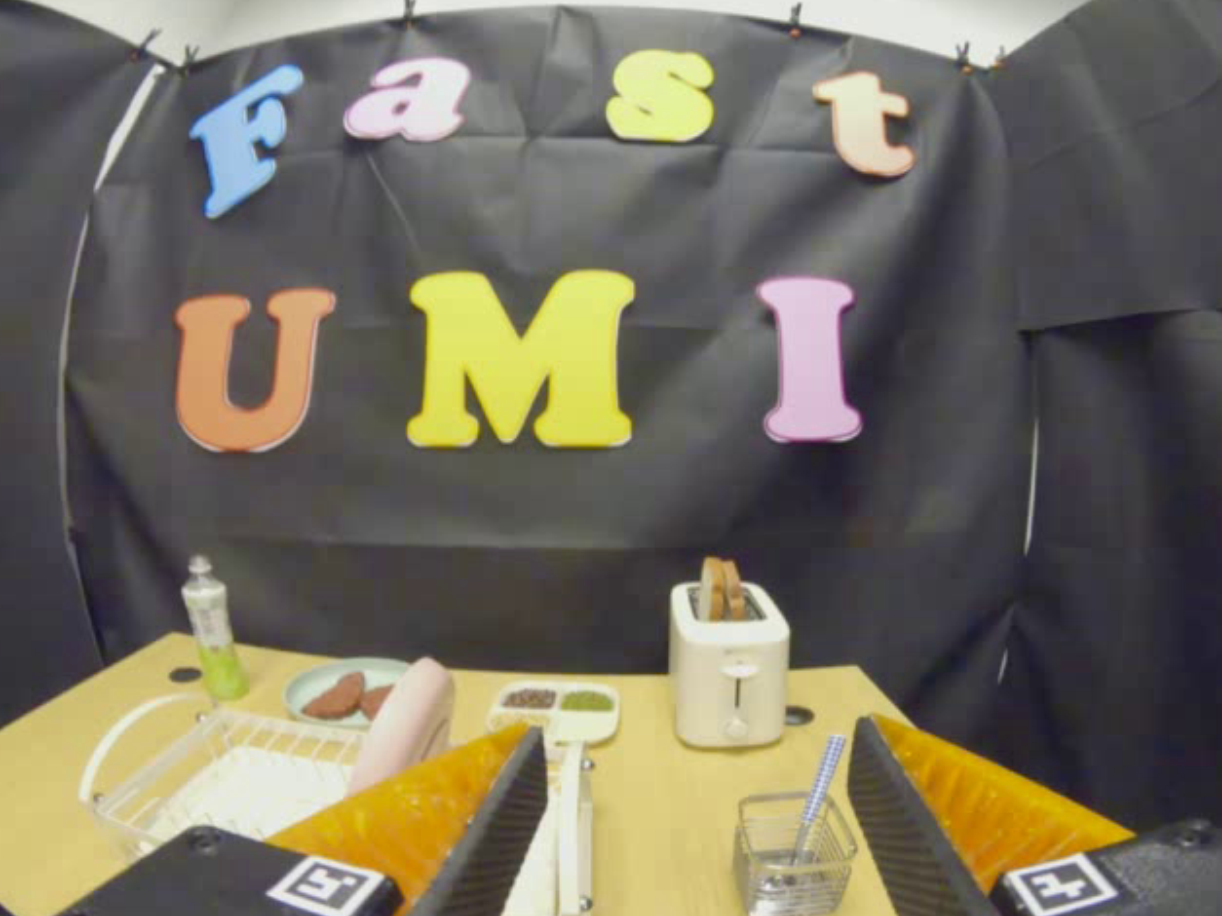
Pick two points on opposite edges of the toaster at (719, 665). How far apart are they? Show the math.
True span ≈ 11.9 cm
Endpoints: (669, 665), (786, 665)
Apparent span = 786 − 669 = 117 px
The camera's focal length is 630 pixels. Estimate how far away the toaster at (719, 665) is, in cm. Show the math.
Distance = focal length × true span ÷ apparent span = 630 × 11.9 ÷ 117 = 64.1 cm
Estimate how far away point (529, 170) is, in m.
0.856
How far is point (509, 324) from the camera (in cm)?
87.8
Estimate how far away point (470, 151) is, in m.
0.832
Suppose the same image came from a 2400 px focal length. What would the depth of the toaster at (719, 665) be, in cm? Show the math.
Distance = focal length × true span ÷ apparent span = 2400 × 11.9 ÷ 117 = 244.1 cm
